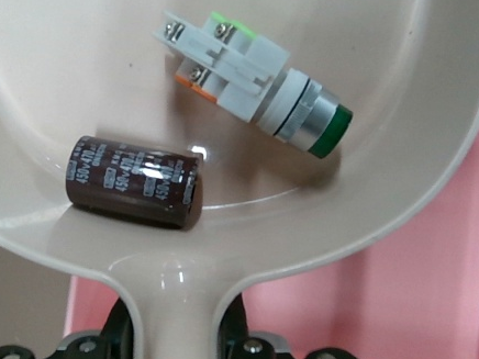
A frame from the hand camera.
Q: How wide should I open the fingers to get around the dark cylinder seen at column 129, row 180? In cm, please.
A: 3.0 centimeters
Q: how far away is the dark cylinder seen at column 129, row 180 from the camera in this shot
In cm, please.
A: 17.5 centimeters
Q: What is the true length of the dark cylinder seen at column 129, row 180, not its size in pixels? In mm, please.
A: 54 millimeters
